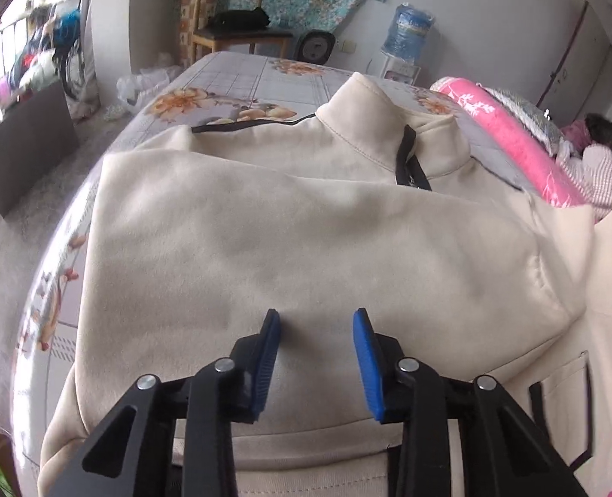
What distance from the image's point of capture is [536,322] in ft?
0.471

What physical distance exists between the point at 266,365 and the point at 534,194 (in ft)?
1.325

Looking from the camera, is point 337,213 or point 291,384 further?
point 337,213

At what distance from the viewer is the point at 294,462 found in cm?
8.7

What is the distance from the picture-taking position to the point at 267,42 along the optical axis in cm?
93.8

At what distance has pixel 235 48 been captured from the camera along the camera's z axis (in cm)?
125.7

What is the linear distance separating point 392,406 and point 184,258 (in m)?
0.114

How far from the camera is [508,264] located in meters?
0.172

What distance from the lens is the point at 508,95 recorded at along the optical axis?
508 millimetres

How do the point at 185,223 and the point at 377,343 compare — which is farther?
the point at 185,223

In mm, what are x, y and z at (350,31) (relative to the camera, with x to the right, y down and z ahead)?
(284, -1487, 1335)

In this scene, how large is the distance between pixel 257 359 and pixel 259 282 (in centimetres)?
5.5

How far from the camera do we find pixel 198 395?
6.2cm

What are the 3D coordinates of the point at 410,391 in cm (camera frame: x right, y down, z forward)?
(3.1, 4.3, 6.6)

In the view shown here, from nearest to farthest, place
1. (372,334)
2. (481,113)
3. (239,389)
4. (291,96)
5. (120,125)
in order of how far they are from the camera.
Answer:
(239,389) → (372,334) → (291,96) → (481,113) → (120,125)

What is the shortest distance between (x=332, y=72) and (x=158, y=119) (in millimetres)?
346

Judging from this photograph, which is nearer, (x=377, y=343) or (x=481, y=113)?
(x=377, y=343)

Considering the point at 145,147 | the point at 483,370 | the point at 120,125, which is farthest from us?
the point at 120,125

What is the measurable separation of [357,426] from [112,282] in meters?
0.139

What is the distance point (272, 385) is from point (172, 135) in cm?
19.6

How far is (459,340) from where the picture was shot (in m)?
0.132

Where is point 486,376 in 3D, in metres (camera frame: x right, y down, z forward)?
(0.058, 0.041, 0.063)

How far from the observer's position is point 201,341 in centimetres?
10.5
